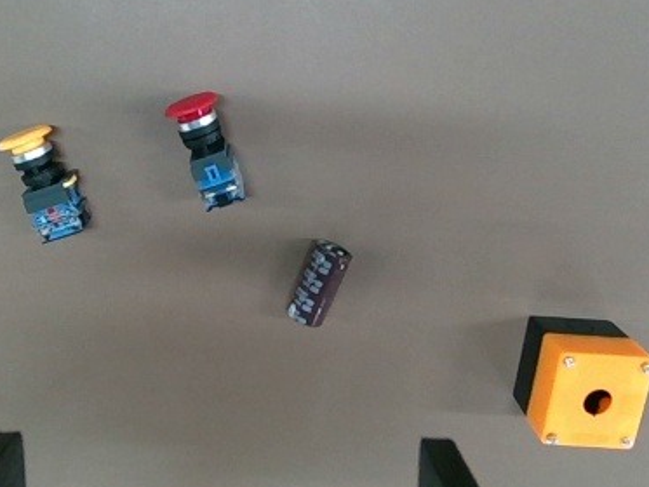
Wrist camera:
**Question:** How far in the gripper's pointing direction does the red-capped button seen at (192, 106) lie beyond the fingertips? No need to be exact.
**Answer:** Approximately 12 in

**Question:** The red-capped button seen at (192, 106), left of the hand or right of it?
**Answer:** Left

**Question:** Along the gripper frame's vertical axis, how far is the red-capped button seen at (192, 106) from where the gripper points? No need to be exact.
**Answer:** 4 in up

